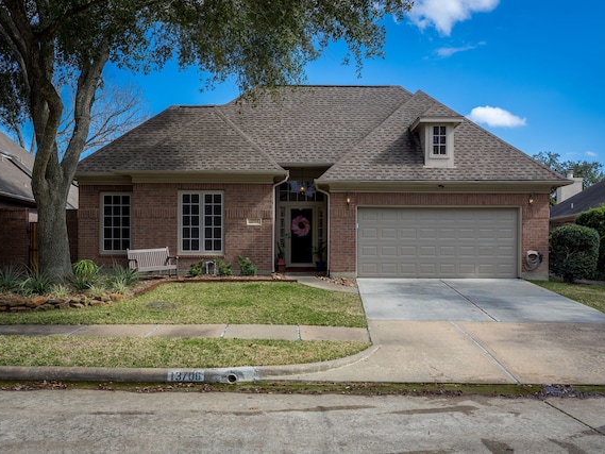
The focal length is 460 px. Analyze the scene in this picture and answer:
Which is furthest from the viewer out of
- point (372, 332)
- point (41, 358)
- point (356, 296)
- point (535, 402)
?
point (356, 296)

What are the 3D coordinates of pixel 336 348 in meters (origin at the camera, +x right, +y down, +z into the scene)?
(0.50, 1.79, 6.82)

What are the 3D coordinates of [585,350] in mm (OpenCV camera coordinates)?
(4359, 1900, 7064)

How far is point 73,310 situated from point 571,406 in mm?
8880

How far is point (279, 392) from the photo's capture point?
17.6 feet

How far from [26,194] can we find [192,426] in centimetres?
1815

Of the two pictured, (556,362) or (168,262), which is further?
(168,262)

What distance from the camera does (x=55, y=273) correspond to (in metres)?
10.9

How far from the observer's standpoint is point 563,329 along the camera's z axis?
841 centimetres

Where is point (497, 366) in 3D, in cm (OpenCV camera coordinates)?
(266, 190, 628)

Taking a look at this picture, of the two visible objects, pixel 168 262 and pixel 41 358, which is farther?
pixel 168 262

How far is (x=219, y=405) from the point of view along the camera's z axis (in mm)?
4908

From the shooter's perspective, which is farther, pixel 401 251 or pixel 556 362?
pixel 401 251

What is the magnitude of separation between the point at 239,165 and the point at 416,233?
6.10m

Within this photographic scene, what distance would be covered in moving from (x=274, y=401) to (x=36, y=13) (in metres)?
12.5

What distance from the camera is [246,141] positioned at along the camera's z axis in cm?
1549

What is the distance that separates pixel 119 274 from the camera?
11908 millimetres

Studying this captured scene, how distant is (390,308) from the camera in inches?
400

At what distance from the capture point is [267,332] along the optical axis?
775 cm

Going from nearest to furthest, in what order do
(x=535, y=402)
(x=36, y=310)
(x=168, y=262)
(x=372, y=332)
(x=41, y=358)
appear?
(x=535, y=402), (x=41, y=358), (x=372, y=332), (x=36, y=310), (x=168, y=262)

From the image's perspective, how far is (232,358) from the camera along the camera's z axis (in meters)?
6.14

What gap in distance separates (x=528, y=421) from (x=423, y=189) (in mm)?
10925

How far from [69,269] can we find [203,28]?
6589 millimetres
